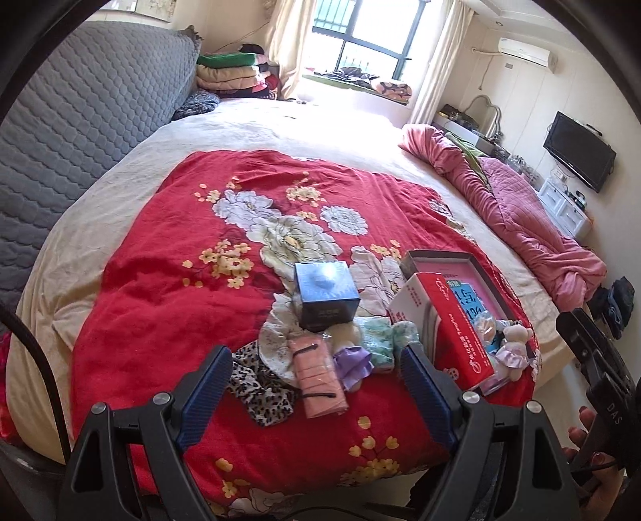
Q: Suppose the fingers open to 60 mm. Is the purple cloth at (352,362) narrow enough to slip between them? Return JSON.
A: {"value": true}
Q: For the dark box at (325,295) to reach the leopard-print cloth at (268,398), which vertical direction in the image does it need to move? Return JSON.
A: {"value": "down"}
